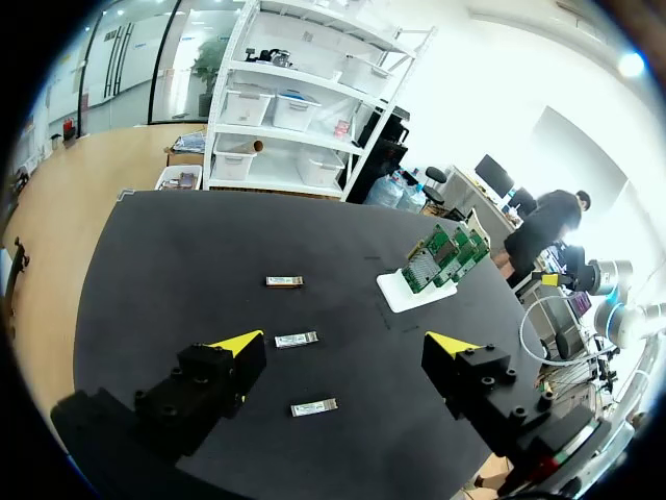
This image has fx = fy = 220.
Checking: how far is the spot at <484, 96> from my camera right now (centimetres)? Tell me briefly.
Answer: About 177.6cm from the camera.
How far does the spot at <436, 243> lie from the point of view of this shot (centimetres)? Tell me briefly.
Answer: 33.5cm or so.
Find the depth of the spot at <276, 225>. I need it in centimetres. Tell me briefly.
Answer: 40.0cm.
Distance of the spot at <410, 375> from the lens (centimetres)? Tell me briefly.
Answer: 29.7cm, roughly.
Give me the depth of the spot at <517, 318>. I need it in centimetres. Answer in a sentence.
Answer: I'd say 55.9cm.
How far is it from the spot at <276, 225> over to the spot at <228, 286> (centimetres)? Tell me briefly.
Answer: Roughly 16.2cm.
